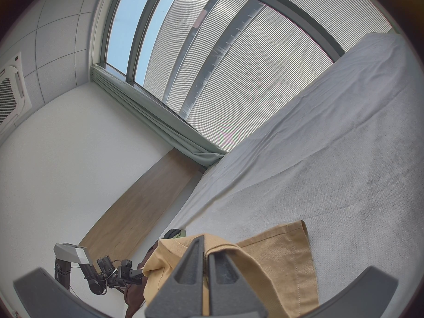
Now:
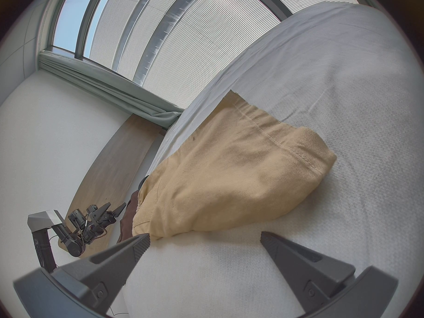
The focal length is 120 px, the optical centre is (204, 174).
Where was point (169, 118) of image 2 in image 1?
[210, 160]
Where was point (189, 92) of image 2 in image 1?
[233, 135]
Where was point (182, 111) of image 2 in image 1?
[224, 154]
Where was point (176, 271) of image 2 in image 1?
out of view
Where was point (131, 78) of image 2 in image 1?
[178, 113]
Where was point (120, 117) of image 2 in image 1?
[163, 148]
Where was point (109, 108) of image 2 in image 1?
[154, 137]
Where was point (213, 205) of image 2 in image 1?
out of view
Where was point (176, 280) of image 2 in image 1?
out of view
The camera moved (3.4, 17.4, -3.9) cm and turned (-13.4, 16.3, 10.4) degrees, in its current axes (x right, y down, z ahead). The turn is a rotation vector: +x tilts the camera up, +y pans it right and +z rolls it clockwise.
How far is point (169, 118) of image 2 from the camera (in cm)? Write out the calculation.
Match in image 1: (210, 160)
Lens distortion: too large to triangulate
Depth ~ 114.2 cm
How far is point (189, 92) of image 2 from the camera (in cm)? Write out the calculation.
Match in image 1: (233, 135)
Lens distortion: too large to triangulate
Depth ~ 104.7 cm
